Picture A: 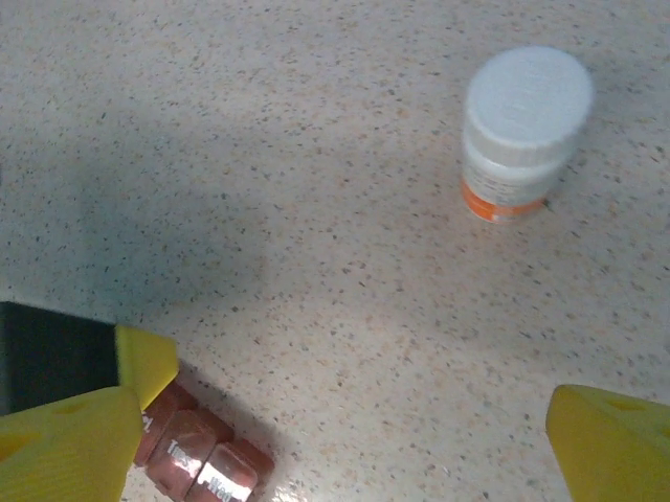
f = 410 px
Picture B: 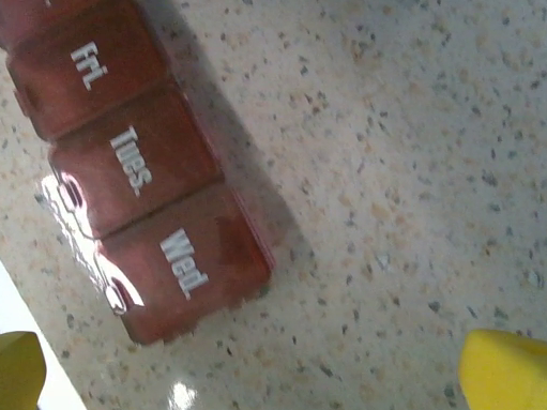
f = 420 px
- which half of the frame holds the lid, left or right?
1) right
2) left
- 2) left
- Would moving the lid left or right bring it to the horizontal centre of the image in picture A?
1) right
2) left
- 2) left
